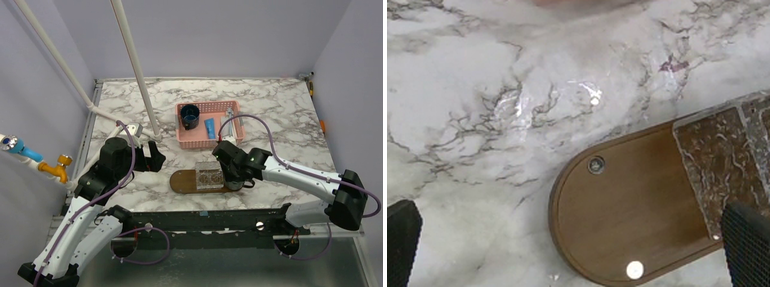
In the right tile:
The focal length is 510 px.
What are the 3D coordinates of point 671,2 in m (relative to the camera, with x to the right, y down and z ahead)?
(0.077, -0.117, 0.416)

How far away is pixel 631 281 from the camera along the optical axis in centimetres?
34.1

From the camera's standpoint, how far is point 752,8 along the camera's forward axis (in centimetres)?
44.1

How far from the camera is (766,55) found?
439 mm

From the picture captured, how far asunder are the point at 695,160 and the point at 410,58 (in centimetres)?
21.2

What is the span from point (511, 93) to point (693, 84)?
15.0 cm

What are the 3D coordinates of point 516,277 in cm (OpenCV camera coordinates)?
(-4.2, 9.1, 34.5)

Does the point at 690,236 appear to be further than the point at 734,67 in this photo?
No

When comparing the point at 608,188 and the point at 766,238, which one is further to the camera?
the point at 608,188

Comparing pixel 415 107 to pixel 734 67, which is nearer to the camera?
pixel 415 107

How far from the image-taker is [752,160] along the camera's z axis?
29.5 cm

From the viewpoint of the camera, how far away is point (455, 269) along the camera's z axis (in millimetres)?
334

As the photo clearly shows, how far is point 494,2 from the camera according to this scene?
36.9 cm

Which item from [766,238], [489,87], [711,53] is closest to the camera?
[766,238]

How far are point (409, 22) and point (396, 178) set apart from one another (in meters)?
0.11

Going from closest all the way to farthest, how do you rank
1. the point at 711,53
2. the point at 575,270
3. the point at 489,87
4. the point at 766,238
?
the point at 766,238
the point at 575,270
the point at 489,87
the point at 711,53

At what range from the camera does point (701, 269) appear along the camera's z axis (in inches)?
15.32

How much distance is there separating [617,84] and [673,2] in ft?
0.30

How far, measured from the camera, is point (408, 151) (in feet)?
1.10

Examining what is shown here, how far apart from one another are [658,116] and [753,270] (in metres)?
0.28

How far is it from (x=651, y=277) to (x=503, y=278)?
10.1 centimetres

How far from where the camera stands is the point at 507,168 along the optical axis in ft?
1.16

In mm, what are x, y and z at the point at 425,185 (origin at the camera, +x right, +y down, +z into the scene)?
(-101, 28, 335)
